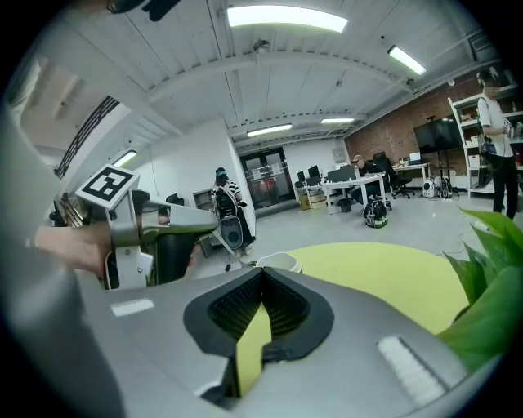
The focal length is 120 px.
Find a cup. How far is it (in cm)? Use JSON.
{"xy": [278, 261], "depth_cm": 26.3}
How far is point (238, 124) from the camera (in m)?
2.854
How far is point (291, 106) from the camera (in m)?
2.517
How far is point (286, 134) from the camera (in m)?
3.738
